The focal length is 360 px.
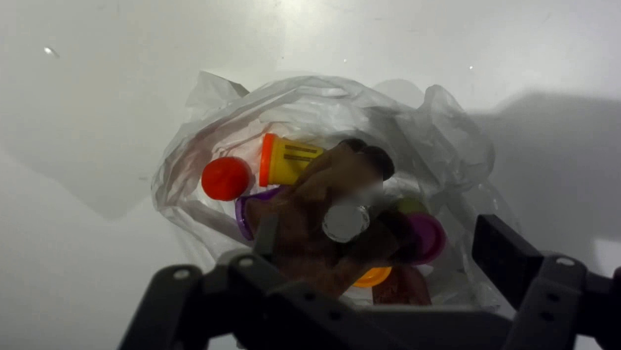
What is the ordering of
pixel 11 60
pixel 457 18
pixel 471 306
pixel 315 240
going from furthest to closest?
pixel 11 60 → pixel 471 306 → pixel 457 18 → pixel 315 240

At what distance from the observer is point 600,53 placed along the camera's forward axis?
305 millimetres

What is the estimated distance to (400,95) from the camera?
1.103ft

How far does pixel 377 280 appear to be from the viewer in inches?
13.15

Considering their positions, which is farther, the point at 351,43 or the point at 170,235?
the point at 170,235

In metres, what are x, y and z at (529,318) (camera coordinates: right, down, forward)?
(0.051, 0.033, 0.084)

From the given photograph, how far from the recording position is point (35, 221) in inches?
16.98

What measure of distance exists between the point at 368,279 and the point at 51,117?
0.368 m

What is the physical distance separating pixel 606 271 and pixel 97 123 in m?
0.541

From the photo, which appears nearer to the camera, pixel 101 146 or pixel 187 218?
pixel 187 218

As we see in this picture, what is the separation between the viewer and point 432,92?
0.970ft

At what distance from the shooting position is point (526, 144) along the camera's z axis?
1.100ft

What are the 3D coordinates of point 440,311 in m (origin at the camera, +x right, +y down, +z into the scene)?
(0.035, 0.036, 0.097)

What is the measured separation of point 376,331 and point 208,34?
328mm

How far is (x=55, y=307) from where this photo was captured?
1.547 feet

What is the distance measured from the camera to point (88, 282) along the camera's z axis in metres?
0.451

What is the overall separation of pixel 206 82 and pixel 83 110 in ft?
0.457

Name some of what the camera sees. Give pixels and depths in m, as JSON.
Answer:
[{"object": "bag", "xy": [333, 112], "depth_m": 0.332}]
